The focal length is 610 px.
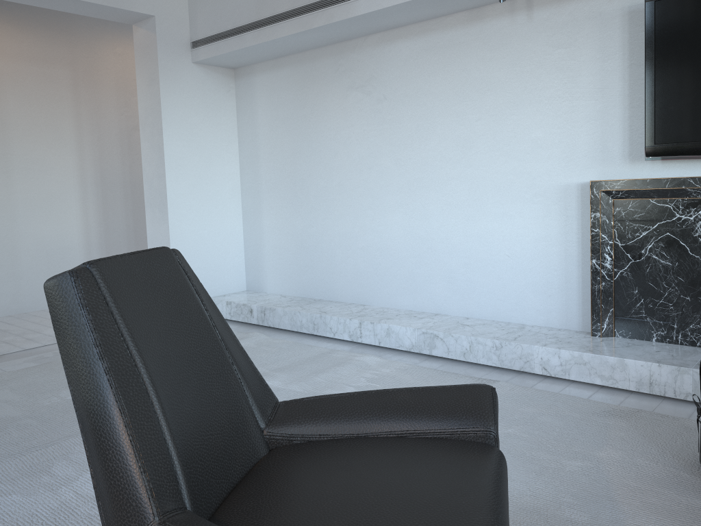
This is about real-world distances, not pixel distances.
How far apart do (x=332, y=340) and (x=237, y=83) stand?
86.4 inches

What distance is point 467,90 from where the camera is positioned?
3.41 meters

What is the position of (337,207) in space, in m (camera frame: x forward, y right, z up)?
(4.13, -0.09, 0.21)

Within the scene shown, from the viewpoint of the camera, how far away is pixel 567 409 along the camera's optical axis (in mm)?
2453

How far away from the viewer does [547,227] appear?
3.18m

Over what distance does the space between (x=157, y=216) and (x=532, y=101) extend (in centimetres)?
271

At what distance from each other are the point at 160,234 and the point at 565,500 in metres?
3.39

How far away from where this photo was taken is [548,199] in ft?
10.4

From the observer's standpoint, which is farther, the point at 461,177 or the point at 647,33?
the point at 461,177

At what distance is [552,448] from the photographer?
211 centimetres

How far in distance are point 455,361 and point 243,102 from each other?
2641 mm

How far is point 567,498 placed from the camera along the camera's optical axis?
177 cm

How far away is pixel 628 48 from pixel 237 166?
9.61ft

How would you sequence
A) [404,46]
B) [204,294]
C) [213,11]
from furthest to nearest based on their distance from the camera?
1. [213,11]
2. [404,46]
3. [204,294]

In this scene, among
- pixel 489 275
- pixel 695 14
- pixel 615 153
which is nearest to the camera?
pixel 695 14

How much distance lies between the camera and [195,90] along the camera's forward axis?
4.45 m

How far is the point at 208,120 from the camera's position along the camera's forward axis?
454 centimetres

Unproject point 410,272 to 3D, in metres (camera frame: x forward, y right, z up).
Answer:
(3.78, 0.37, -0.21)

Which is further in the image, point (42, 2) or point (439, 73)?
point (42, 2)

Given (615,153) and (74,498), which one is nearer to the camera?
(74,498)

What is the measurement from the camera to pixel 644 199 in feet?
9.27

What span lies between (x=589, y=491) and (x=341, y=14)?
2722 millimetres

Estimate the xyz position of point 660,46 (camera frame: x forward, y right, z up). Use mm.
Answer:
(2652, 1355, 838)
